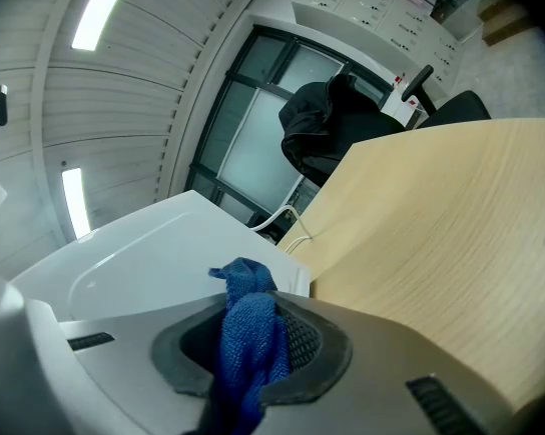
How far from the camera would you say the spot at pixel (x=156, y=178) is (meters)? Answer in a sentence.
Relative to the camera, the spot at pixel (x=156, y=178) sits at a depth of 2.27 m.

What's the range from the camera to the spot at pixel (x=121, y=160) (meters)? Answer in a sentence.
The depth of the spot at pixel (x=121, y=160) is 1.41 m.

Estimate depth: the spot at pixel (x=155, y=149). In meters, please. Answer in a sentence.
The distance between the lens and the spot at pixel (x=155, y=149) is 1.89 m.

